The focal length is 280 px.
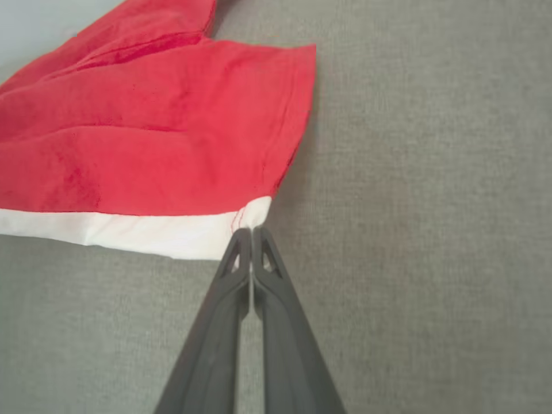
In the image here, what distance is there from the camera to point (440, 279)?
0.140 metres

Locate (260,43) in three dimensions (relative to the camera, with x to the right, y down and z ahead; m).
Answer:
(-0.011, -0.122, 0.216)

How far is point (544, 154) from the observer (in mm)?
145

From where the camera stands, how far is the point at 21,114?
23.0cm

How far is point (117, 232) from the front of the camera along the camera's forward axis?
0.601ft

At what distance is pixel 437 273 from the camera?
0.141m

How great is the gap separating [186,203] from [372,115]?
0.127m

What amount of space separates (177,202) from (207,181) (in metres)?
0.024

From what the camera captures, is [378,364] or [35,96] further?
[35,96]

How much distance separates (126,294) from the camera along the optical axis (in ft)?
0.598

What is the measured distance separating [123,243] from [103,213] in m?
0.030

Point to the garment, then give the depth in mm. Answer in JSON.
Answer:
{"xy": [123, 150], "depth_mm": 198}

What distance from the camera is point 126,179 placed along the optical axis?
193mm

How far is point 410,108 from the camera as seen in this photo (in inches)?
6.68

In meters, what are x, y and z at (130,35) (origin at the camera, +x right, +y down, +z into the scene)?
(-0.124, -0.147, 0.241)

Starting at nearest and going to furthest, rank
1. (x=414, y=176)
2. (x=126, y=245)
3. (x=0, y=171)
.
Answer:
1. (x=414, y=176)
2. (x=126, y=245)
3. (x=0, y=171)

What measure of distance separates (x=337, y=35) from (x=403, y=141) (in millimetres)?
92

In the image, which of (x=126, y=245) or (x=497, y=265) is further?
(x=126, y=245)
